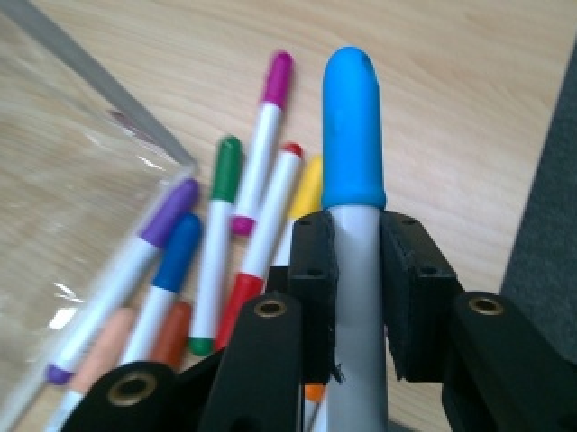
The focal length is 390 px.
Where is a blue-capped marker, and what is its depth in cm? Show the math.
Pixel: (186, 234)
Edge pixels: (150, 286), (176, 298)
Apparent span = √((176 - 150)² + (298 - 286)²) = 29 px
Real span ≈ 1.6 cm
Depth = focal length · real span / apparent span = 390 · 1.6 / 29 = 21.5 cm
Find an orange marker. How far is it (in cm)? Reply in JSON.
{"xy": [170, 344], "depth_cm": 21.1}
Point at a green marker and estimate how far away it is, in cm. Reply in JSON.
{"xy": [210, 283], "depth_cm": 22.2}
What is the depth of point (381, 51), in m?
0.29
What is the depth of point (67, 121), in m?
0.28
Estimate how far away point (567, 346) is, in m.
0.84
